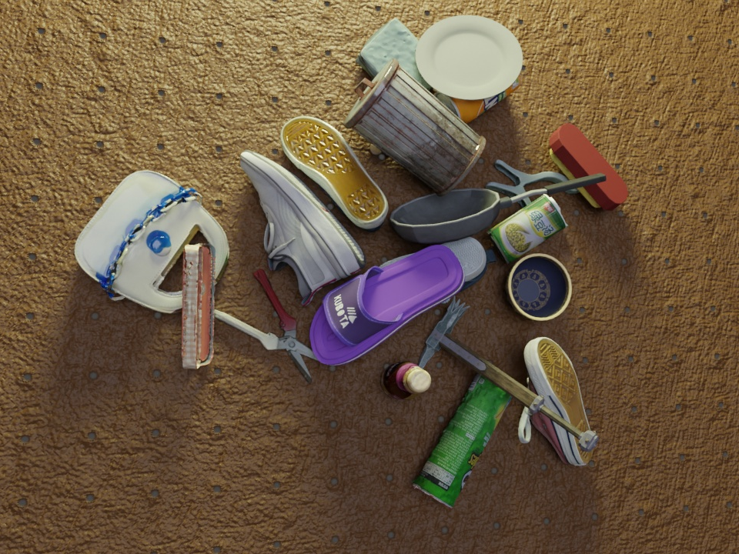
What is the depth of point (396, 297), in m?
1.022
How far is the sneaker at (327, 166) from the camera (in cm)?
113.9
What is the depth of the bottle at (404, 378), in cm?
107.3
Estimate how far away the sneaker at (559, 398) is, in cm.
116.4
